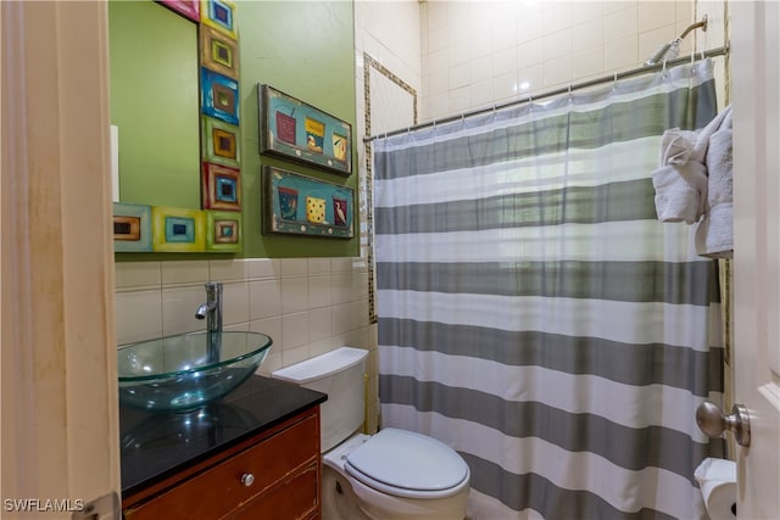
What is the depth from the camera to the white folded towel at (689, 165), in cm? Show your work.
Edge pixels: (722, 110), (692, 224)
Actual size parallel to the image plane ≈ 26.8 cm
Apparent size = √((722 - 692)² + (224 - 110)²) = 118 px
Focal length ≈ 350 px
Depth = focal length · actual size / apparent size = 350 · 26.8 / 118 = 79.5 cm
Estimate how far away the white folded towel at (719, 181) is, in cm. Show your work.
Edge pixels: (729, 105), (728, 257)
Actual size parallel to the image plane ≈ 31.6 cm
Apparent size = √((729 - 728)² + (257 - 105)²) = 152 px
Depth = focal length · actual size / apparent size = 350 · 31.6 / 152 = 72.8 cm
